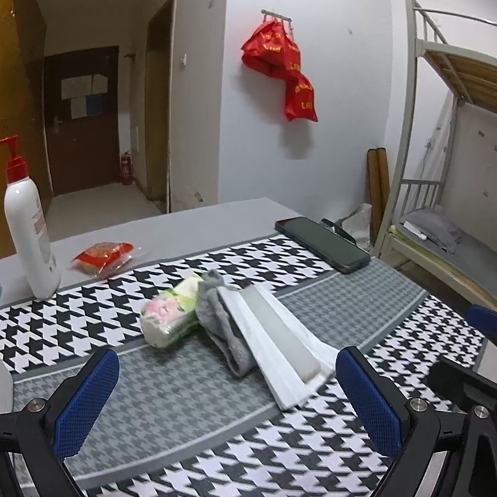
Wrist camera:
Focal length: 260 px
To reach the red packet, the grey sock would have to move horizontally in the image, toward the left.
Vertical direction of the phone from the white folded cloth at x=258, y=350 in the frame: up
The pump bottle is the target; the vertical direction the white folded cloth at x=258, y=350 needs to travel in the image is up.
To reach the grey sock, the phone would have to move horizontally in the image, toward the left.
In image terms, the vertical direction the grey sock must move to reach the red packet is up.
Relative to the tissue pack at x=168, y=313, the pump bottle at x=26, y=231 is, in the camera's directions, 169 mm to the left, 79 mm up and 6 mm forward.
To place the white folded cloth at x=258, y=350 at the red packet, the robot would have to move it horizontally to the left in the image.
